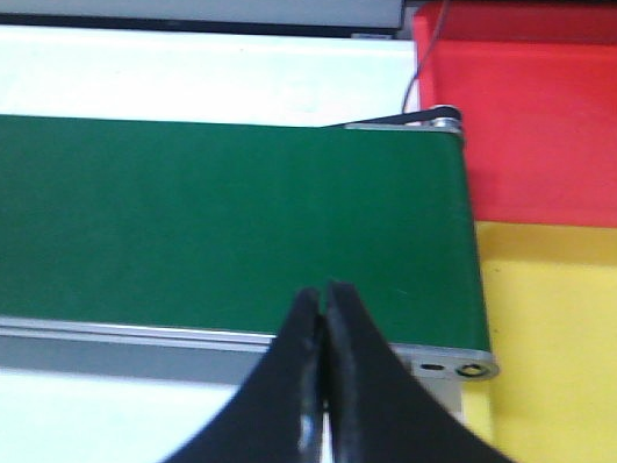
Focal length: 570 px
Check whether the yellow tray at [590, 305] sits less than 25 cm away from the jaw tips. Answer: No
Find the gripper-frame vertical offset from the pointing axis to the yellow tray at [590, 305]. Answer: 13.7 cm down
